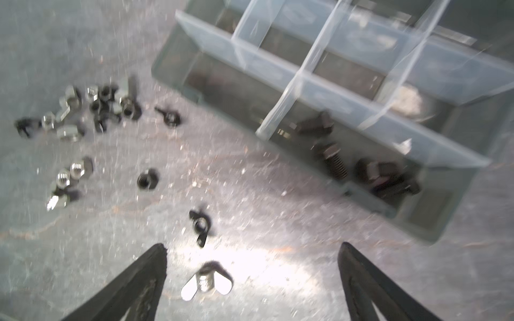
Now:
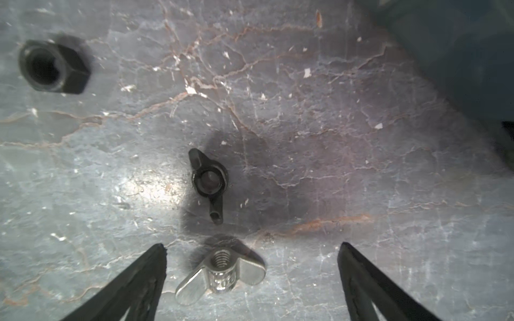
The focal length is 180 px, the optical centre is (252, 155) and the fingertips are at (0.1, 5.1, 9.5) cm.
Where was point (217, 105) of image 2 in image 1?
[205, 189]
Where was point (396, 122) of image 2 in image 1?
[293, 190]
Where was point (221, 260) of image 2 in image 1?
[205, 273]
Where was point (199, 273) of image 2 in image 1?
[192, 278]
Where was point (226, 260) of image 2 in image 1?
[207, 273]
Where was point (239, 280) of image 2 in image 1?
[215, 289]
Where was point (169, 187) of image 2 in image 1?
[183, 231]
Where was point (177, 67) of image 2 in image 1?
[189, 175]
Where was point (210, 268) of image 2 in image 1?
[198, 275]
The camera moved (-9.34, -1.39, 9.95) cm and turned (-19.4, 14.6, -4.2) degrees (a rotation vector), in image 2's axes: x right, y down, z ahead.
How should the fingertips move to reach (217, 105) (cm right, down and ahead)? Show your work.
Match in image 1: (205, 189)
Lens distortion: small
With the camera's turn undone = (205, 189) rotated by (19.4, -14.6, 4.2) degrees = (151, 122)
Parallax in x = 151 - 217 = -66 px
Pixels from centre = 151 - 252 = -101 px
Depth = (focal length * move right - pixels from centre * move ahead) / parallax = (180 * (-9.34) - (-101) * 9.95) / (-66) = (-1681.2 - (-1004.95)) / (-66) = -676.25 / (-66) = 10.2 cm
Right of the camera ≈ -2.0 cm
Down from the camera ≈ -2.7 cm
Offset = (right, down, depth) - fingertips = (-2.0, -2.7, 10.2) - (0.1, 5.1, 9.5) = (-2.1, -7.8, 0.7) cm
Would the fingertips close on that exact spot? no
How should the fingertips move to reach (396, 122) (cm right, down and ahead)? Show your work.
Match in image 1: (293, 190)
Lens distortion: small
With the camera's turn undone = (293, 190) rotated by (19.4, -14.6, 4.2) degrees = (246, 129)
Parallax in x = 246 - 396 = -150 px
Pixels from centre = 246 - 252 = -6 px
Depth = (focal length * move right - pixels from centre * move ahead) / parallax = (180 * (-9.34) - (-6) * 9.95) / (-150) = (-1681.2 - (-59.7)) / (-150) = -1621.5 / (-150) = 10.8 cm
Right of the camera ≈ 8.7 cm
Down from the camera ≈ -1.8 cm
Offset = (right, down, depth) - fingertips = (8.7, -1.8, 10.8) - (0.1, 5.1, 9.5) = (8.6, -6.9, 1.3) cm
Would the fingertips close on that exact spot? no
